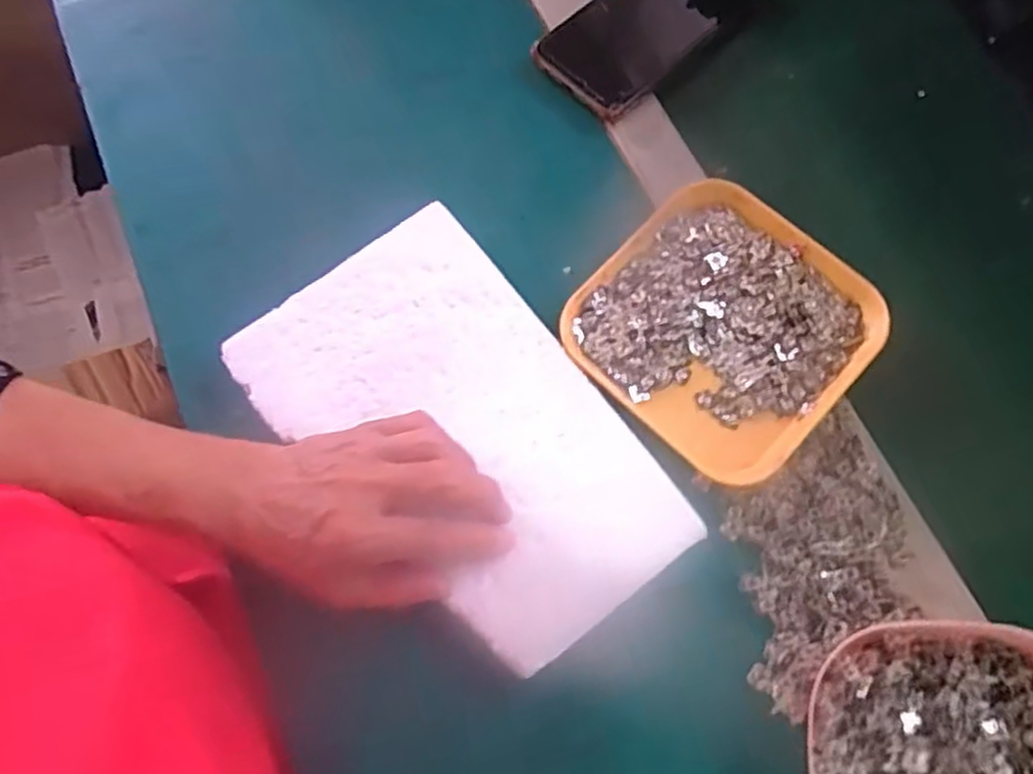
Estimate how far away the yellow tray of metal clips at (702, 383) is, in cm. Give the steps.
Endpoints: (624, 241), (823, 419)
True span ~ 15.3 cm
Apparent span = sqrt((823 - 624)**2 + (419 - 241)**2) = 267 px
Focal length ~ 740 px
Depth = focal length * true span / apparent span = 740 * 15.3 / 267 = 42.4 cm
